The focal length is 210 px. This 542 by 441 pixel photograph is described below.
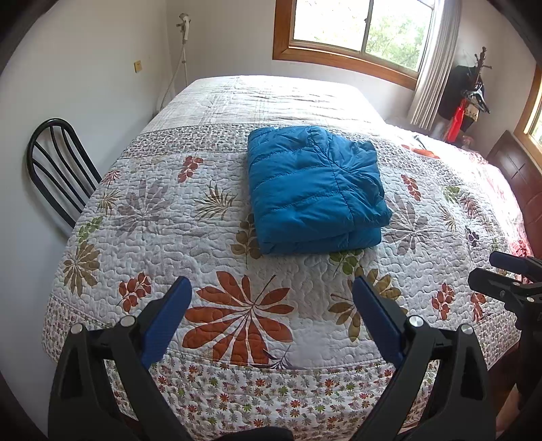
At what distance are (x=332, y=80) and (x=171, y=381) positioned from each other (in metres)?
2.17

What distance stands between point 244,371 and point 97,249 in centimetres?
39.8

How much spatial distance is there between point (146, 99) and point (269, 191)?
1.65 metres

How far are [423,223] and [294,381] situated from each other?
43.8cm

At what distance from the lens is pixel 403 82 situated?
1.40m

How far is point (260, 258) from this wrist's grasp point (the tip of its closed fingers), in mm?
224

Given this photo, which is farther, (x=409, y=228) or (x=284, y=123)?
(x=284, y=123)

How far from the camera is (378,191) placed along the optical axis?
1.039 feet

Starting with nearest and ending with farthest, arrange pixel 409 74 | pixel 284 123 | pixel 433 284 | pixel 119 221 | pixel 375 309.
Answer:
pixel 375 309 < pixel 433 284 < pixel 119 221 < pixel 284 123 < pixel 409 74

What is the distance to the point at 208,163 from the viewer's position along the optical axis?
1.626ft

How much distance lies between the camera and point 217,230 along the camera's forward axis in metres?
0.38

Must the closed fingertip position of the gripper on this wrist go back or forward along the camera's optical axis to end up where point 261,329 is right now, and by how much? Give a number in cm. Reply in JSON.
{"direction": "forward", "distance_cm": 15.1}

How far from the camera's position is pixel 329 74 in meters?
1.50

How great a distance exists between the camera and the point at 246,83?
0.90m

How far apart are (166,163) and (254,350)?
0.49 meters

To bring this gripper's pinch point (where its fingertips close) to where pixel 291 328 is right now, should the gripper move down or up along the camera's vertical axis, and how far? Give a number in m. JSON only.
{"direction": "down", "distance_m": 0.123}

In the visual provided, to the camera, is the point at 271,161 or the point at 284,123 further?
the point at 284,123

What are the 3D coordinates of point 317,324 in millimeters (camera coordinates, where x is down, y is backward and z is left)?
(154, -286, -70)

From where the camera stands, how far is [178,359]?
0.24m

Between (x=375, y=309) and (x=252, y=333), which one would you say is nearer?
(x=375, y=309)

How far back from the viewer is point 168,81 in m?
1.46

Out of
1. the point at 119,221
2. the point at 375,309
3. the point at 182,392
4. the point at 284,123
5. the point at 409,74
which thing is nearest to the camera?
the point at 375,309

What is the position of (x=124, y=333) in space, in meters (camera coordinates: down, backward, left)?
(0.047, -0.063, 0.062)

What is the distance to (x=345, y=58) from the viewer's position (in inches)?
53.37

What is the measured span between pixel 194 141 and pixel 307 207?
0.43 meters

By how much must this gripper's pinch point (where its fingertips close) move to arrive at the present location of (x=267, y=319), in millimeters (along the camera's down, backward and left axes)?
(110, -161, 7)

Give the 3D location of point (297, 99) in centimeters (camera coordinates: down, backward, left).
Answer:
(-52.4, -77.3, -11.0)
